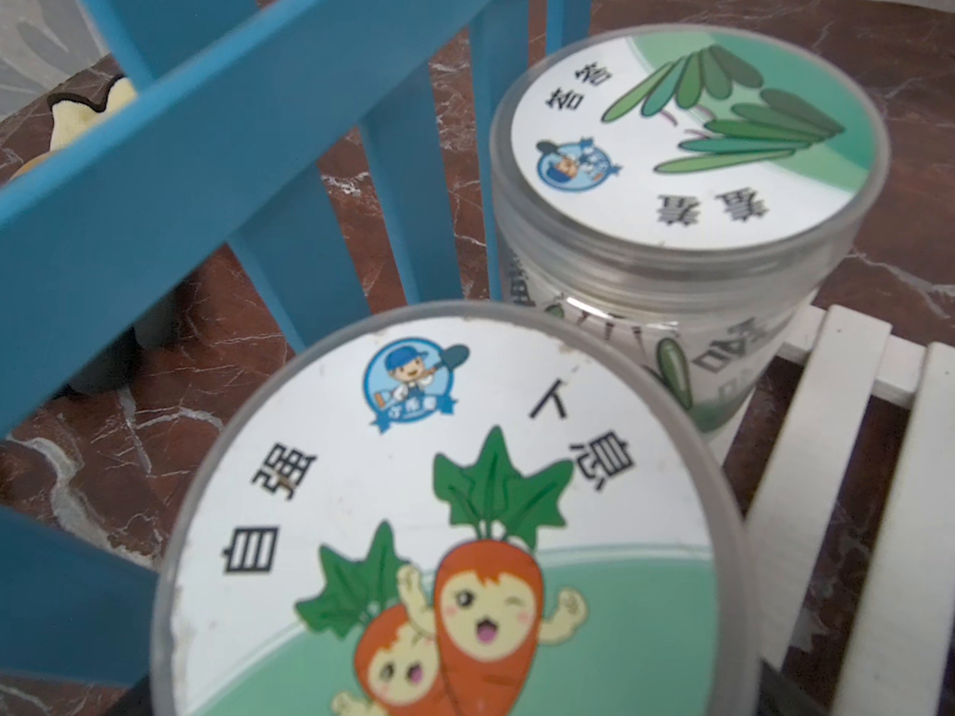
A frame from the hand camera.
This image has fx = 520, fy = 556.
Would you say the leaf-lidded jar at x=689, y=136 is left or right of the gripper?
right
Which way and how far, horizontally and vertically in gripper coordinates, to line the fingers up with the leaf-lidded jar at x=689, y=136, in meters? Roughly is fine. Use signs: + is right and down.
0.05, -0.08
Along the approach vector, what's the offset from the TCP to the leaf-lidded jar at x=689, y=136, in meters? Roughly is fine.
0.06
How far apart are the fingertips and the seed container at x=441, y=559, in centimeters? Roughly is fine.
4
